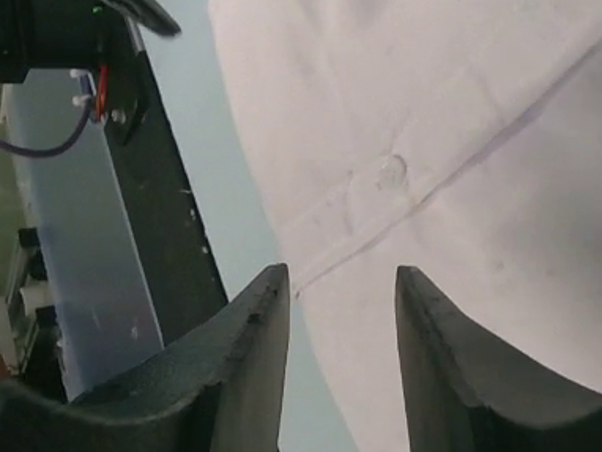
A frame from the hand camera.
Prompt: Determine whether point [16, 336] is positioned at a distance of less than 300 centimeters from the camera. Return a boolean.
Response: True

Prompt: Roughly how far is point [234, 134] from point [0, 88] in the actual scene?
Response: Best guess: 86.7 centimeters.

Prompt: Looking at this photo, what's the depth of point [103, 345]?
Response: It's 69.2 centimeters away.

Prompt: 180 centimeters: is point [0, 88] farther than that from the camera? Return a boolean.
Response: False

Prompt: Estimate how far point [323, 413] lies from point [204, 416] in the physical scene.
Response: Looks like 28.1 centimeters.

Prompt: Point [234, 134] vs point [204, 416], which is nearer the lens?
Response: Point [204, 416], I think.

Prompt: Camera-to-point [315, 323] range?
Response: It's roughly 26.9 centimeters from the lens.

